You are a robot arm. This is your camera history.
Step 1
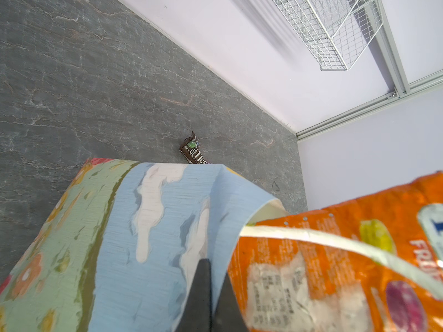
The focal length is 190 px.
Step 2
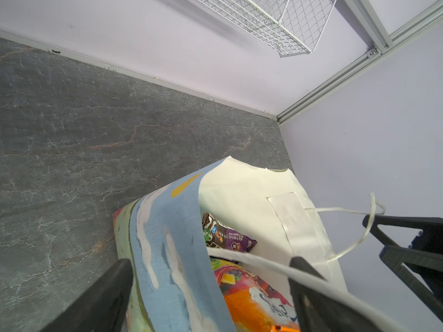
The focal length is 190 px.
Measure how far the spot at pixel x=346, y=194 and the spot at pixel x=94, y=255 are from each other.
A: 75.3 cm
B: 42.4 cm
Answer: A
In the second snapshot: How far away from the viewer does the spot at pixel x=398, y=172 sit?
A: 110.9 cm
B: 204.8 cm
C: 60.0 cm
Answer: C
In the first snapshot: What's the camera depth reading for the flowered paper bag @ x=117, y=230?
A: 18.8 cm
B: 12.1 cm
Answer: B
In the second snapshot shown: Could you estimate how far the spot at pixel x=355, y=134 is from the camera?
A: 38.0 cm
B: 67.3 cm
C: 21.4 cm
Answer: B
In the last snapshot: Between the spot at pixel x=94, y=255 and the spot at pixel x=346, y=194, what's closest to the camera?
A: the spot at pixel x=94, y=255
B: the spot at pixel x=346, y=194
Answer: A
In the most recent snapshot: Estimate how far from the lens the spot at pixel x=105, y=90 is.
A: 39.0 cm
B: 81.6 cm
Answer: A
